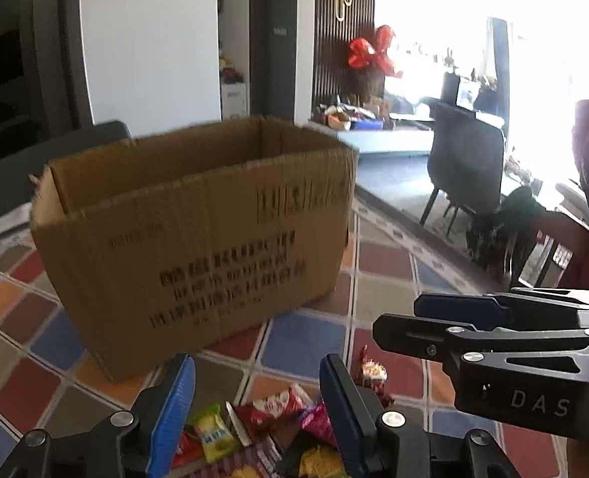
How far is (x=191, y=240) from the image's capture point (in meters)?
0.180

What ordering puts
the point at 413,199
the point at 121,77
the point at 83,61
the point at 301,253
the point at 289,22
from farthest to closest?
the point at 289,22 → the point at 413,199 → the point at 121,77 → the point at 83,61 → the point at 301,253

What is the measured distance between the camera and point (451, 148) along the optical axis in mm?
1240

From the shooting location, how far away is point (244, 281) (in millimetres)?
225

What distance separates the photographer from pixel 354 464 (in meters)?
0.061

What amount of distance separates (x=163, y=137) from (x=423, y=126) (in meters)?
3.284

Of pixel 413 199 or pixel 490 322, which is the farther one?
pixel 413 199

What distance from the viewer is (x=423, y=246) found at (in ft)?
1.334

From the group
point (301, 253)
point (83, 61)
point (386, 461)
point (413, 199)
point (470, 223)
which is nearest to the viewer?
point (386, 461)

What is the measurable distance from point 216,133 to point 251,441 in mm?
281

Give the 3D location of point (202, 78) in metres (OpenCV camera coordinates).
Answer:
(-0.397, -0.760, 1.250)

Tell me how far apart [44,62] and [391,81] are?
2.819m

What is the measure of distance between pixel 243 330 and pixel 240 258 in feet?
0.287

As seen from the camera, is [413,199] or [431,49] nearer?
[413,199]

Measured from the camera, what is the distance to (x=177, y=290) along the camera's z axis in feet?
0.630

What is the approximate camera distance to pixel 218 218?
7.24 inches

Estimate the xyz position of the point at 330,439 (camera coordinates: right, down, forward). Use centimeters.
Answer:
(2.7, 12.6, 16.6)

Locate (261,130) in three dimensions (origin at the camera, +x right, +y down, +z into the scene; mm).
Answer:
(-33, -122, 329)

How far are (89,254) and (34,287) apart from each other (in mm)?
254

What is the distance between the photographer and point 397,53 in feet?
8.355

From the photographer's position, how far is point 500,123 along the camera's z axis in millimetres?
3210

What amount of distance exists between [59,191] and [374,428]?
0.300m

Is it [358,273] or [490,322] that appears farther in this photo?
[358,273]
